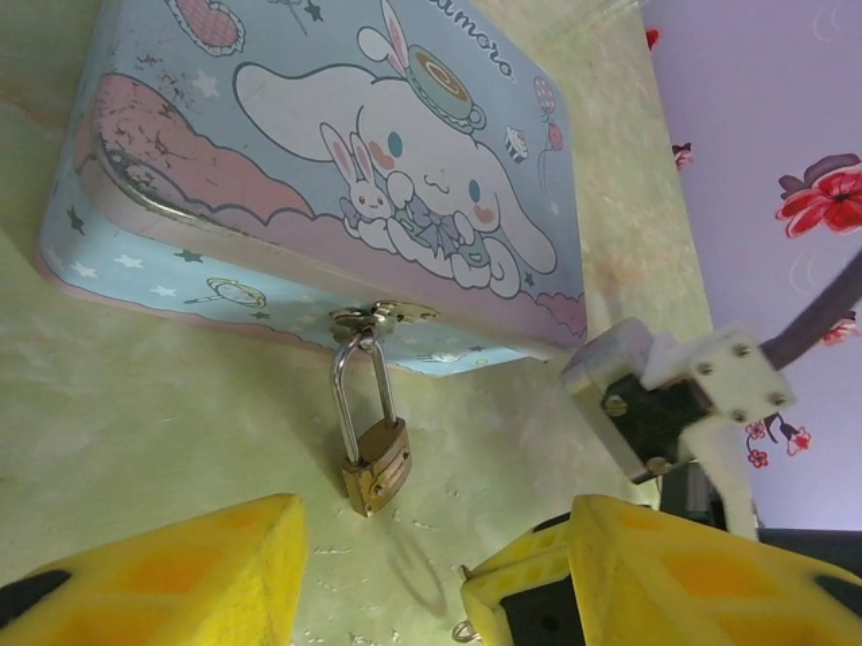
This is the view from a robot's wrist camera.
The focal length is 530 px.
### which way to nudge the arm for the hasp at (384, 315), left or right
left

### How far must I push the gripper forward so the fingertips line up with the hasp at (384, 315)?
around 71 mm

